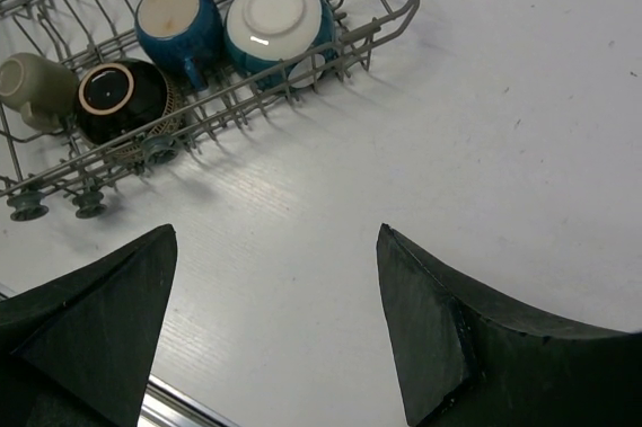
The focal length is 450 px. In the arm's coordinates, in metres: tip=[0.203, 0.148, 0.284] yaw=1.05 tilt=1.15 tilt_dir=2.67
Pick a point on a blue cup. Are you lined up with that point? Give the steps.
Blue cup: at (179, 26)
Going straight down, the gripper lands at: (319, 281)
Offset right in the picture ≈ -0.122 m
Offset up in the picture ≈ 0.230 m
Picture right, in the arm's axes = (cos(yaw), sin(yaw)) = (cos(1.05), sin(1.05)) = (0.498, 0.867)
Picture up, in the arm's axes = (-sin(yaw), cos(yaw)) = (-0.867, 0.498)
Move = offset right × picture right + offset up × picture up = -0.122 × (0.498, 0.867) + 0.230 × (-0.867, 0.498) = (-0.260, 0.009) m
Target = tip + move = (0.203, 0.148) + (-0.260, 0.009) = (-0.057, 0.157) m
Distance to move = √((-0.260)² + 0.009²) = 0.260 m
Lined up (within 0.02 m)? 0.260 ≥ 0.02, so no
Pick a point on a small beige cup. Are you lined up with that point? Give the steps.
Small beige cup: at (31, 83)
Going straight down, the gripper lands at: (319, 281)
Offset right in the picture ≈ -0.276 m
Offset up in the picture ≈ 0.188 m
Picture right, in the arm's axes = (cos(yaw), sin(yaw)) = (cos(1.05), sin(1.05)) = (0.498, 0.867)
Picture up, in the arm's axes = (-sin(yaw), cos(yaw)) = (-0.867, 0.498)
Move = offset right × picture right + offset up × picture up = -0.276 × (0.498, 0.867) + 0.188 × (-0.867, 0.498) = (-0.300, -0.146) m
Target = tip + move = (0.203, 0.148) + (-0.300, -0.146) = (-0.097, 0.002) m
Distance to move = √((-0.300)² + (-0.146)²) = 0.334 m
Lined up (within 0.02 m)? 0.334 ≥ 0.02, so no
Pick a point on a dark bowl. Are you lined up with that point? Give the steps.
Dark bowl: at (126, 94)
Going straight down, the gripper lands at: (319, 281)
Offset right in the picture ≈ -0.169 m
Offset up in the picture ≈ 0.165 m
Picture right, in the arm's axes = (cos(yaw), sin(yaw)) = (cos(1.05), sin(1.05)) = (0.498, 0.867)
Picture up, in the arm's axes = (-sin(yaw), cos(yaw)) = (-0.867, 0.498)
Move = offset right × picture right + offset up × picture up = -0.169 × (0.498, 0.867) + 0.165 × (-0.867, 0.498) = (-0.227, -0.064) m
Target = tip + move = (0.203, 0.148) + (-0.227, -0.064) = (-0.024, 0.084) m
Distance to move = √((-0.227)² + (-0.064)²) = 0.236 m
Lined up (within 0.02 m)? 0.236 ≥ 0.02, so no
